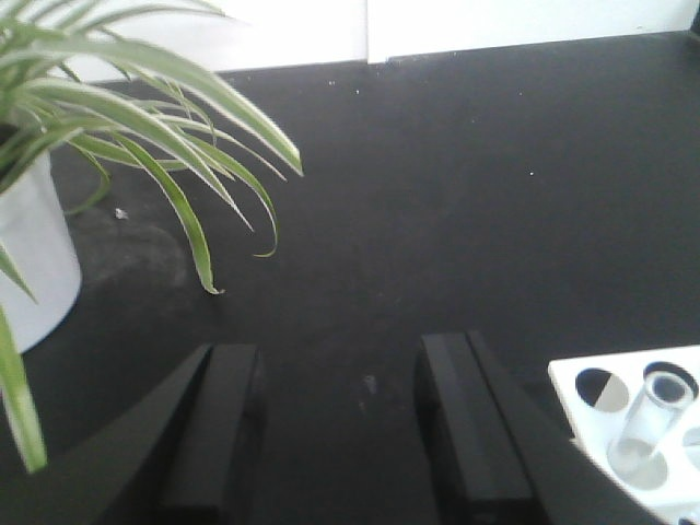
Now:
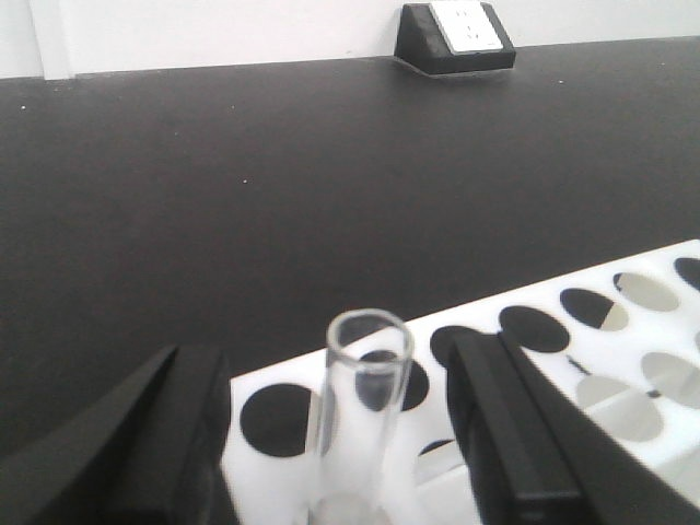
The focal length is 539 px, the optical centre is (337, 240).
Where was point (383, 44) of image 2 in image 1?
[679, 17]
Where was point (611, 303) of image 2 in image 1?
out of view
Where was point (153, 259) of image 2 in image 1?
[463, 237]
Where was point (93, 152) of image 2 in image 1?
[411, 137]
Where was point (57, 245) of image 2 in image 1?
[397, 216]
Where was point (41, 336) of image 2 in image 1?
[396, 284]
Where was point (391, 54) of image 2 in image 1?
[686, 28]
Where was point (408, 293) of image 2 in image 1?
[675, 299]
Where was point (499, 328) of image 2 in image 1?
out of view
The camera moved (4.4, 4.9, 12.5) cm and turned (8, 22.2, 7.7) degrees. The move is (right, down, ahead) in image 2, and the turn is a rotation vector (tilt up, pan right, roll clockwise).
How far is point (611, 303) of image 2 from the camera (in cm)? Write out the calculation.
In image 1: out of view, so can't triangulate
Depth by eye ≈ 20.1 cm
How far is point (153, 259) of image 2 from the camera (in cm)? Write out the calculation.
In image 1: (463, 237)
Lens distortion: small
Corrected for the turn = (463, 237) rotated by (-8, -22.2, -7.7) degrees = (255, 310)
Shift in x = 255 − 153 = 102 px
Pixels from centre = 255 − 337 = -82 px
Depth = (focal length × move right − pixels from centre × move ahead) ÷ shift = (539 × 4.4 − (-82) × 12.5) ÷ 102 = (2371.6 − (-1025)) ÷ 102 = 3396.6 ÷ 102 = 33.3 cm
